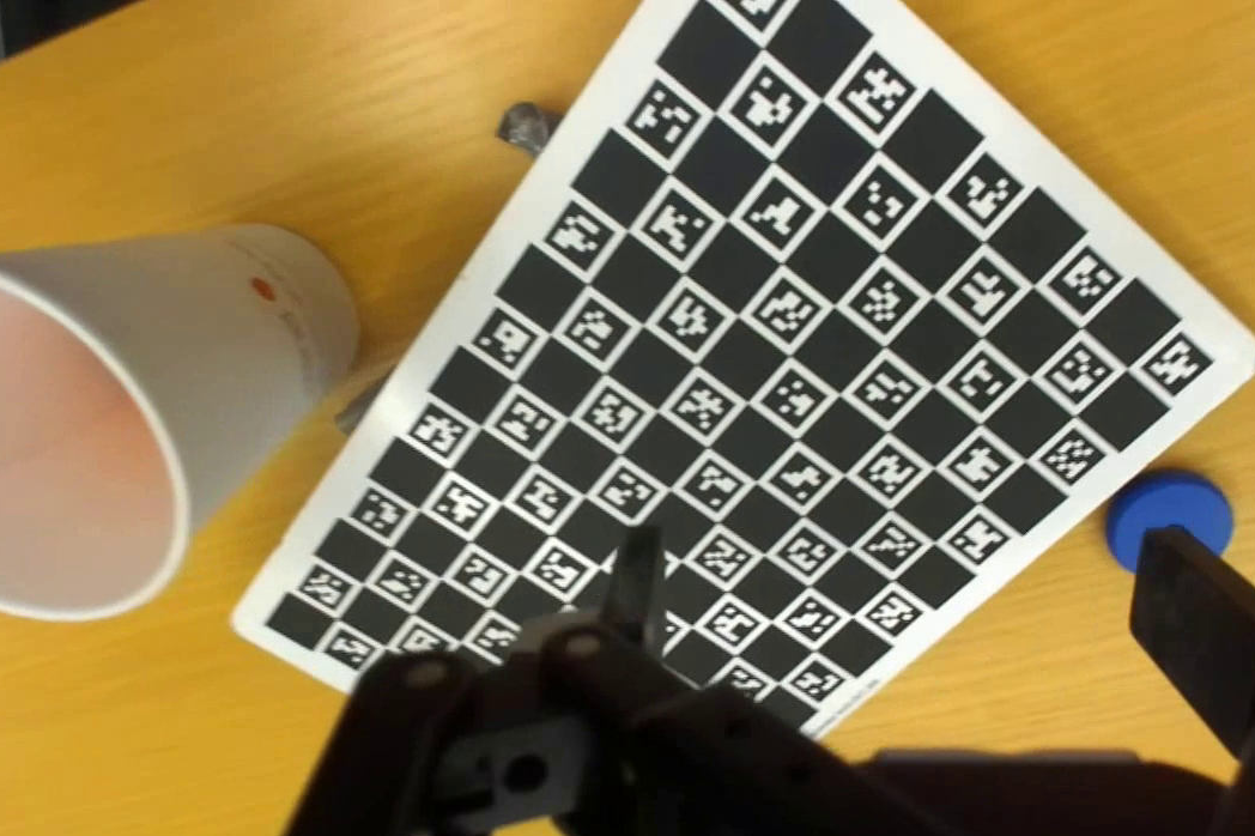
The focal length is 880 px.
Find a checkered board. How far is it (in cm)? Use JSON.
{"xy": [816, 339], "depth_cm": 26.0}
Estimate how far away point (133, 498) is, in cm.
24.3
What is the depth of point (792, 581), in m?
0.299
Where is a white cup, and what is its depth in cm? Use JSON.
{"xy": [162, 345], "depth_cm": 19.6}
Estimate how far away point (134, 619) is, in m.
0.350
